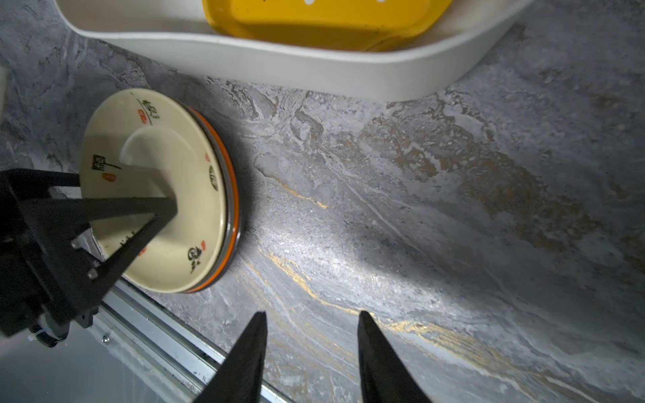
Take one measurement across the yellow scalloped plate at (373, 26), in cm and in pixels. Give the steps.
Real size: about 13.5 cm
Edge pixels: (211, 25), (431, 25)
Size in pixels = 431 - 211 = 220 px
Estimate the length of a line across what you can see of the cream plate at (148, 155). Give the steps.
Real size: about 15.6 cm
Edge pixels: (108, 98), (203, 278)
Size in pixels = sqrt((203 - 108)^2 + (278 - 98)^2) = 204 px
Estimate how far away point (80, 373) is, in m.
0.307
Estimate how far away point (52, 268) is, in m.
0.124
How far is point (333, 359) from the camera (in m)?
0.167
